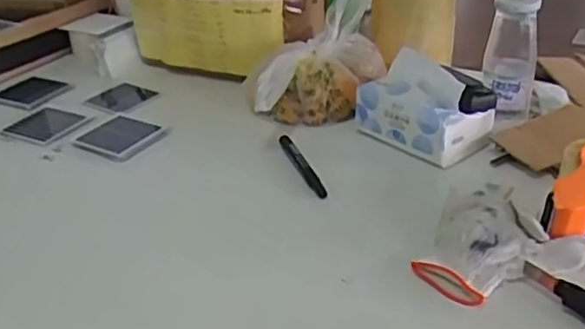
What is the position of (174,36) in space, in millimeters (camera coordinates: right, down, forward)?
(-170, -185, 931)

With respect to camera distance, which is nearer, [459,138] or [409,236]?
[409,236]

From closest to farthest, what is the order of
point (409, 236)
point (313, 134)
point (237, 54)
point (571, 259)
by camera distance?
point (571, 259), point (409, 236), point (313, 134), point (237, 54)

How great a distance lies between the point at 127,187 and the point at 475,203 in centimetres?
37.3

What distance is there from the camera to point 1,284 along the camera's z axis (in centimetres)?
68.8

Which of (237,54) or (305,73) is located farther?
(237,54)

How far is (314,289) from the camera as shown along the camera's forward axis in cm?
62.8

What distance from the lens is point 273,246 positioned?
0.676 m

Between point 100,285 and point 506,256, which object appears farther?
point 100,285

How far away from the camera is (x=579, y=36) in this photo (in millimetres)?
1057

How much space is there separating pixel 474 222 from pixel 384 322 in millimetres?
123

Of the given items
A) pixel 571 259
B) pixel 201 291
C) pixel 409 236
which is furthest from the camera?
pixel 201 291

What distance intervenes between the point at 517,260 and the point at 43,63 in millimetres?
777

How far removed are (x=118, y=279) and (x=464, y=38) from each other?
68.8cm

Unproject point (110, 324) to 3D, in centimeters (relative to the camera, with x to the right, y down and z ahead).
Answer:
(-19.8, 17.4, 70.4)

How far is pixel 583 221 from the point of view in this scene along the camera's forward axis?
551mm

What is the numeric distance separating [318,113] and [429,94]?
14.3 centimetres

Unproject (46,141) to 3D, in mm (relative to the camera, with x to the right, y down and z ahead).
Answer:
(-305, -28, 802)

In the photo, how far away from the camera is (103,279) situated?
701 millimetres

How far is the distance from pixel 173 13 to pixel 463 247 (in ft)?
1.765

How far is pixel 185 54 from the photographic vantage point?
37.26 inches

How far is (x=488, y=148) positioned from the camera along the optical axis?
74.8 cm

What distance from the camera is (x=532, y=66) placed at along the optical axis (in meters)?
0.793
